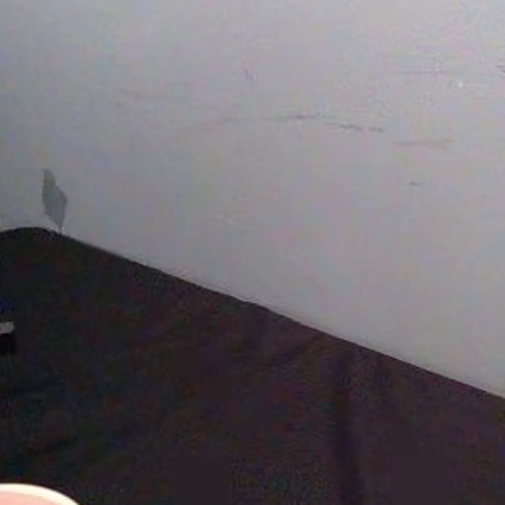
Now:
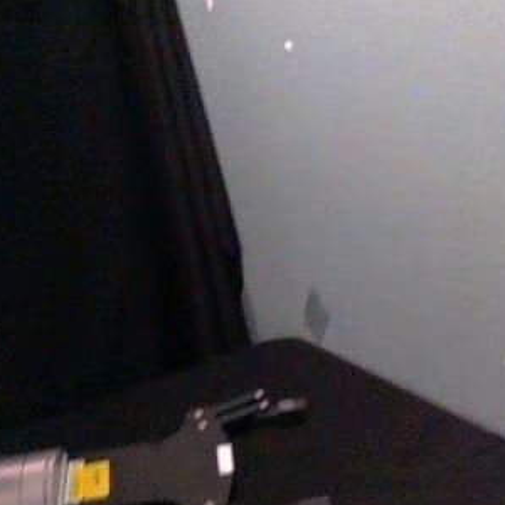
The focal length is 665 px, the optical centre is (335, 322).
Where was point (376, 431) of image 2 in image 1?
[109, 301]
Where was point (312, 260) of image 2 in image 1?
[43, 138]
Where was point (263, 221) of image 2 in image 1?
out of view
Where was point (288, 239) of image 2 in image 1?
[16, 117]
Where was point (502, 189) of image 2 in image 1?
[211, 44]
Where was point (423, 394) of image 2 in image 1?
[160, 268]
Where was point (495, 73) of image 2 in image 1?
out of view
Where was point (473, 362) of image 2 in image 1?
[201, 227]
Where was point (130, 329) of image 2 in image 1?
out of view
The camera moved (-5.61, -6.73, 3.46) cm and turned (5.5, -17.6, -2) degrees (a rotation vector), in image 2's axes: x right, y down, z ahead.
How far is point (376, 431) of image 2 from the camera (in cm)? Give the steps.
Same point in image 1: (109, 301)
Lens distortion: small
With the camera's turn undone = (109, 301) rotated by (-5.5, 17.6, 2) degrees = (321, 361)
Shift in y = 361 - 431 = -70 px
Pixels from centre = 361 - 322 = 39 px
Depth = (focal length * move down - pixels from centre * move ahead) / shift = (665 * (-6.73) - 39 * 3.46) / (-70) = (-4475.45 - 134.94) / (-70) = -4610.39 / (-70) = 65.9 cm
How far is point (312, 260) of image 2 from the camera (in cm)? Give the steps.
Same point in image 1: (43, 138)
Lens distortion: small
With the camera's turn undone = (43, 138) rotated by (-5.5, 17.6, 2) degrees = (272, 211)
Shift in y = 211 - 260 = -49 px
Pixels from centre = 211 - 322 = -111 px
Depth = (focal length * move down - pixels from centre * move ahead) / shift = (665 * (-6.73) - (-111) * 3.46) / (-49) = (-4475.45 - (-384.06)) / (-49) = -4091.39 / (-49) = 83.5 cm
